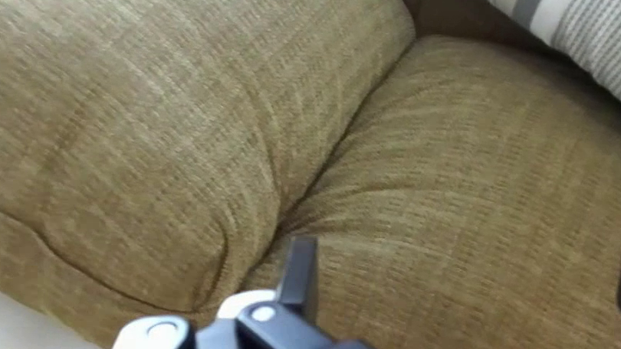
<question>From the camera, how far is the point at [511, 169]?
A) 19.1 inches
B) 28.3 inches</question>
<answer>A) 19.1 inches</answer>
<question>The brown sofa back cushions @ [517, 175]: more than 10 inches from the lens or not?
A) Yes
B) No</question>
<answer>A) Yes</answer>
<question>I'd like the distance from the camera to the point at [289, 193].
A) 65.5 inches
B) 36.3 inches
C) 20.1 inches
D) 11.2 inches</question>
<answer>C) 20.1 inches</answer>
<question>Say how much deeper the point at [340, 53] sits than the point at [593, 278].
A) 17.8 inches
B) 8.9 inches
C) 4.5 inches</question>
<answer>C) 4.5 inches</answer>
<question>dist the brown sofa back cushions @ [517, 175] to the point at [593, 278]?
A) 6.7 inches
B) 2.6 inches
C) 4.2 inches
D) 10.8 inches</question>
<answer>C) 4.2 inches</answer>
<question>The point at [426, 173] is how far from the camera?
A) 19.5 inches
B) 33.6 inches</question>
<answer>A) 19.5 inches</answer>
